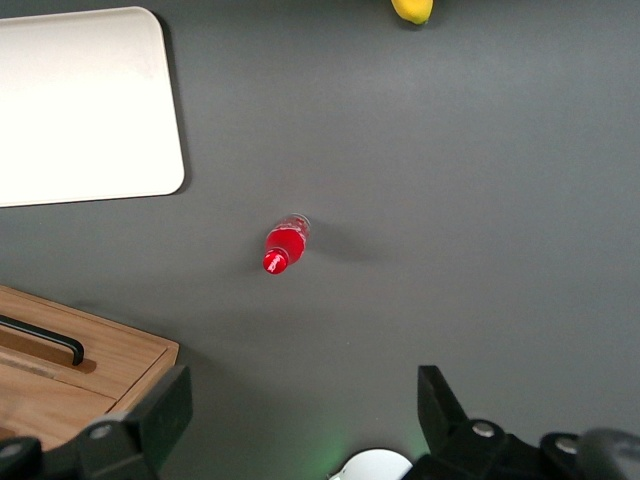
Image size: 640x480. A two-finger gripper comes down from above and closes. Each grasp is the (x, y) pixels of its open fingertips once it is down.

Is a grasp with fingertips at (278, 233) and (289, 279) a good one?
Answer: Yes

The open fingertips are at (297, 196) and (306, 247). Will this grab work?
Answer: No

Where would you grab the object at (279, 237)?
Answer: [[261, 239], [289, 278]]

